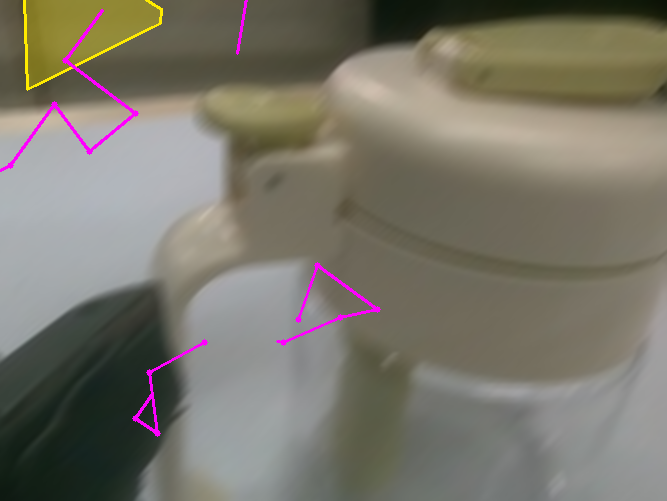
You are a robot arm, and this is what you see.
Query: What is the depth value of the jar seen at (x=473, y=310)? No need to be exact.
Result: 109 millimeters
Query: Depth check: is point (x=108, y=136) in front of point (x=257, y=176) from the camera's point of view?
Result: no
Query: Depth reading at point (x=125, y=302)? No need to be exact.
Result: 83 millimeters
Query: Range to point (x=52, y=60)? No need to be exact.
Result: 1387 millimeters
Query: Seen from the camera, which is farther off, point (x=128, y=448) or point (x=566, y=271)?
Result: point (x=566, y=271)
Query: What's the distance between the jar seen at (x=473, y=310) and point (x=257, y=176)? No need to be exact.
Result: 45 millimeters
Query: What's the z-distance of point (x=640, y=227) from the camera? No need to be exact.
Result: 101 millimeters
